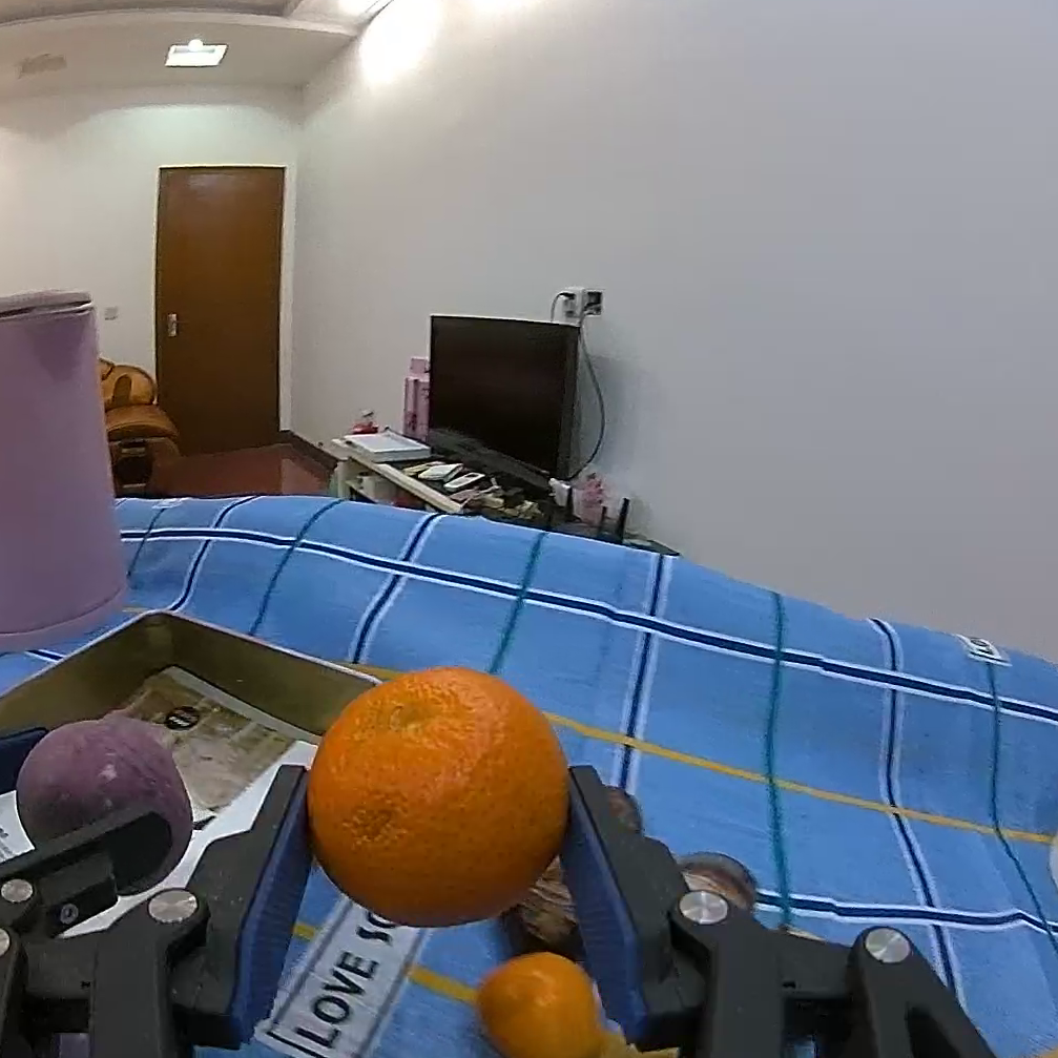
1. Seen from the camera, which is farther off, the blue cloth near x=648, y=657 or the large orange near x=438, y=775?
The blue cloth, by depth.
2. Looking at the picture, what's the actual width of the large orange near x=438, y=775 in inches?
Maybe 1.7 inches.
